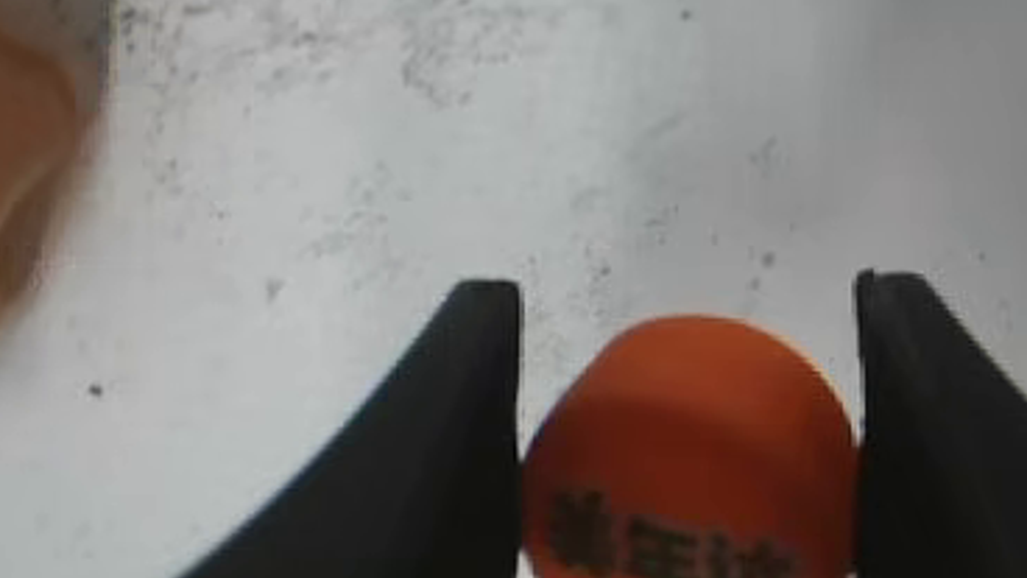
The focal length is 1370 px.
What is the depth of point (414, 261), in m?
0.180
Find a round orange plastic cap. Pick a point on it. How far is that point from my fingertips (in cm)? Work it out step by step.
Where the fingertips would meet: at (693, 390), depth ≈ 12.1 cm
Round orange plastic cap: at (690, 470), depth ≈ 10.4 cm
Ahead = object depth − fingertip depth = 10.4 − 12.1 = -1.7 cm
Right of the fingertips ≈ 0.0 cm
Down from the fingertips ≈ 0.2 cm
Straight-line distance = √(ahead² + right² + down²) = √((-1.7)² + 0.0² + 0.2²) = 1.7 cm
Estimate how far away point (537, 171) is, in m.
0.177
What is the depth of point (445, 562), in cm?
8.5
